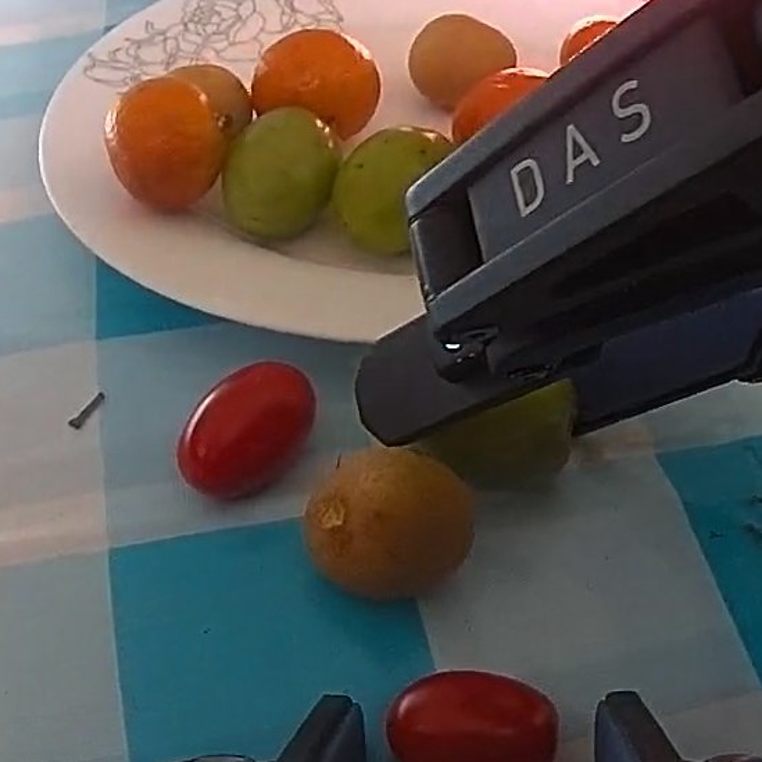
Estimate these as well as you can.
the red tomato near 250,422 actual length - 31 millimeters
the red tomato near 250,422 width (real) - 22 millimeters
